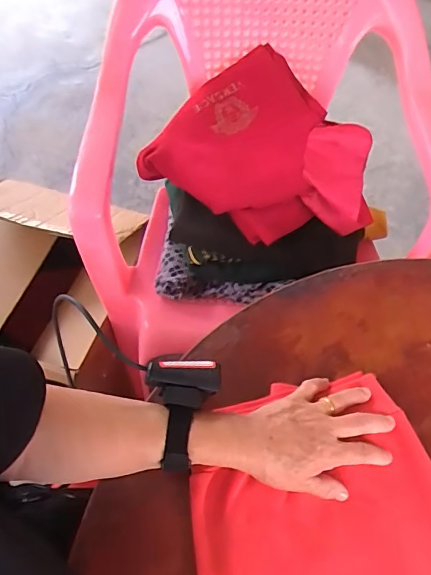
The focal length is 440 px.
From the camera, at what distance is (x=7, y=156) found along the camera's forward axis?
4.294 ft

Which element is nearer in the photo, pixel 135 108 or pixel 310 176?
pixel 310 176

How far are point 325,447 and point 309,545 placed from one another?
0.088 m

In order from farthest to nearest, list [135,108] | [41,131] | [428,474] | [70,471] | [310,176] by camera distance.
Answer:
[41,131], [135,108], [310,176], [428,474], [70,471]

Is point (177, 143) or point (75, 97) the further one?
point (75, 97)

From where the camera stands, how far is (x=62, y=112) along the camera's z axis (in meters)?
1.418

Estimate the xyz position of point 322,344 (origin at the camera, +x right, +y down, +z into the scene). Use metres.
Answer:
(0.124, 0.065, 0.511)

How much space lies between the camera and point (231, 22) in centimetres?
70.3

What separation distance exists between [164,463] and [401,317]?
1.051ft

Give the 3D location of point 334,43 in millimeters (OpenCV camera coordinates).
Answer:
(190, -390, 711)

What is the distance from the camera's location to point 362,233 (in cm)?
72.6

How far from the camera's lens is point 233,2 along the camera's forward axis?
0.680 metres

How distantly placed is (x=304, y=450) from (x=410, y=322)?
0.221 metres

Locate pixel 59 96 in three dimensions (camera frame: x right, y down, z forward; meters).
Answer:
(-0.492, -0.603, 1.404)

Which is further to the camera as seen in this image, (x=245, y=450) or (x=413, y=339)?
(x=413, y=339)

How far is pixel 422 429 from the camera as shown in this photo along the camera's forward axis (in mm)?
468

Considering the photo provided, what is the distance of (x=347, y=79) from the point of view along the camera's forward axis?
1453 mm

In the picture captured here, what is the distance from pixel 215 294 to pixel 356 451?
0.346 metres

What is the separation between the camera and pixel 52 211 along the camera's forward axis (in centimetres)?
78.4

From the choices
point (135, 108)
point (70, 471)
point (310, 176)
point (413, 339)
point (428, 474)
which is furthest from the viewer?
point (135, 108)

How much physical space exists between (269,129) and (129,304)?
0.340m

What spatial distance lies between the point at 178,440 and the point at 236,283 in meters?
0.338

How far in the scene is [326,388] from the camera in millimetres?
474
